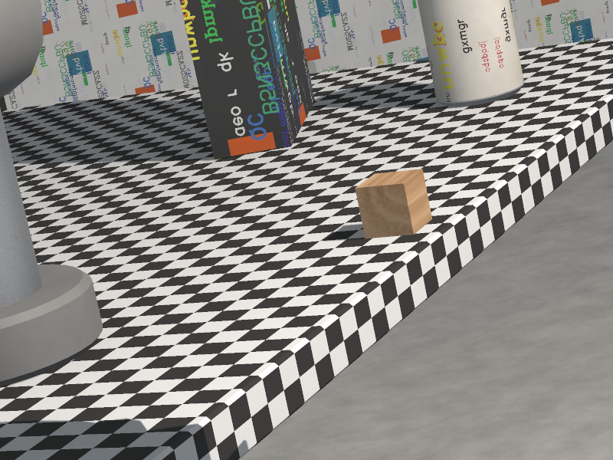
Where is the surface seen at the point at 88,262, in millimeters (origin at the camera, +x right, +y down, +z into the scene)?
(-136, 20, 1382)

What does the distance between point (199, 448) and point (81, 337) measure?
0.174m

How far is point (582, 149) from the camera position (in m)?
1.492

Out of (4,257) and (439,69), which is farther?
(439,69)

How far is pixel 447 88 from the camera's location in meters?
1.620

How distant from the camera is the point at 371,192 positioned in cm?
128.7

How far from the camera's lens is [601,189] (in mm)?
3971

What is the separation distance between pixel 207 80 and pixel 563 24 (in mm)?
3247

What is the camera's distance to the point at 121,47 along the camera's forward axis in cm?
457.5

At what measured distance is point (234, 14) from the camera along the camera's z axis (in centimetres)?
158.5

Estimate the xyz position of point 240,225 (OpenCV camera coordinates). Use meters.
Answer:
(-0.042, -0.003, 1.397)

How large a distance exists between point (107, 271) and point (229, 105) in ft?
0.938

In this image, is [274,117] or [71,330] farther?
[274,117]

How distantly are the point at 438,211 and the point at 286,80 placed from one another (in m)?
0.337

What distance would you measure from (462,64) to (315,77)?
0.931 ft

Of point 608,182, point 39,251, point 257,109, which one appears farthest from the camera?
point 608,182

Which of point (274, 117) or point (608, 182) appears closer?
point (274, 117)

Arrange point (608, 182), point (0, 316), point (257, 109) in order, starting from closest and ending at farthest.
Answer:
point (0, 316) → point (257, 109) → point (608, 182)

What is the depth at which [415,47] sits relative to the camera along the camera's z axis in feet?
15.446

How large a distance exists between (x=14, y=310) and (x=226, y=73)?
478 millimetres

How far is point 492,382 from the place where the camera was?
304.7 cm

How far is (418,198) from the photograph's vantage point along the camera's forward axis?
1295 millimetres

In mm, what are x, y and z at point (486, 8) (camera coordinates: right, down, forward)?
(130, -160, 1599)
